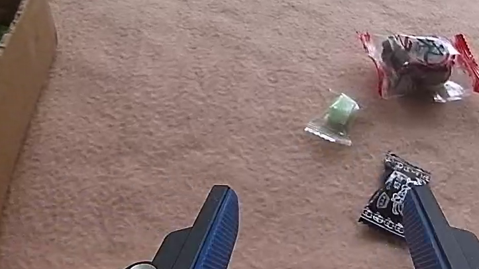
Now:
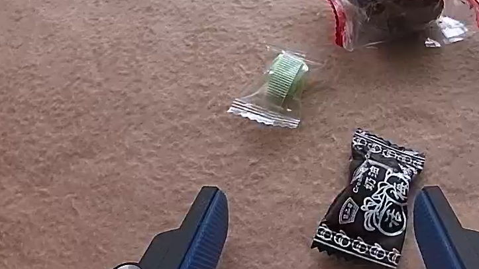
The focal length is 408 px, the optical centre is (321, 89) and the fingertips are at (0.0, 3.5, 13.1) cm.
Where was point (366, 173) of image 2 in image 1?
[394, 179]
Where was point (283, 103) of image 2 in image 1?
[340, 128]
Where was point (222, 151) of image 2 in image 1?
[298, 156]
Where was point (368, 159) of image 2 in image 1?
[395, 171]
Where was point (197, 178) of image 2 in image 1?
[280, 172]
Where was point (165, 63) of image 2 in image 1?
[254, 90]
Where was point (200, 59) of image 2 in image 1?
[279, 91]
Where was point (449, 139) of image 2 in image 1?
[447, 165]
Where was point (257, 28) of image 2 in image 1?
[319, 74]
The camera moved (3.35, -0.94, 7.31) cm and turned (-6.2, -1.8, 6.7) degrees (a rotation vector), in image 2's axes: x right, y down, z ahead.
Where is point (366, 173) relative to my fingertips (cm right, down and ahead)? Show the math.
Match in image 1: (394, 179)
Lens distortion: small
Without the rotation = (394, 179) rotated by (6.2, 1.8, -6.7) degrees = (413, 124)
Shift in y = 124 − 173 = -49 px
Pixels from centre = 124 − 89 = 35 px
Depth = (focal length × move down − pixels from centre × move ahead) / shift = (408 × (-0.94) − 35 × 7.31) / (-49) = (-383.52 − 255.85) / (-49) = -639.37 / (-49) = 13.0 cm
Right of the camera = (x − centre x) × depth / focal length = (366 − 321) × 13.0 / 408 = 1.4 cm
Down from the camera = (y − centre y) × depth / focal length = (173 − 89) × 13.0 / 408 = 2.7 cm
Offset = (right, down, depth) − fingertips = (1.4, 2.7, 13.0) − (0.0, 3.5, 13.1) = (1.4, -0.8, -0.1) cm
Would closing now pinch that exact spot? yes
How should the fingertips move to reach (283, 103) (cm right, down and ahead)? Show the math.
Match in image 1: (340, 128)
Lens distortion: small
Without the rotation = (340, 128) rotated by (6.2, 1.8, -6.7) degrees = (355, 81)
Shift in x = 355 − 283 = 72 px
Pixels from centre = 355 − 321 = 34 px
Depth = (focal length × move right − pixels from centre × move ahead) / shift = (408 × 3.35 − 34 × 7.31) / 72 = (1366.8 − 248.54) / 72 = 1118.26 / 72 = 15.5 cm
Right of the camera = (x − centre x) × depth / focal length = (283 − 321) × 15.5 / 408 = -1.4 cm
Down from the camera = (y − centre y) × depth / focal length = (103 − 89) × 15.5 / 408 = 0.5 cm
Offset = (right, down, depth) − fingertips = (-1.4, 0.5, 15.5) − (0.0, 3.5, 13.1) = (-1.4, -3.0, 2.4) cm
Would closing now pinch that exact spot? no
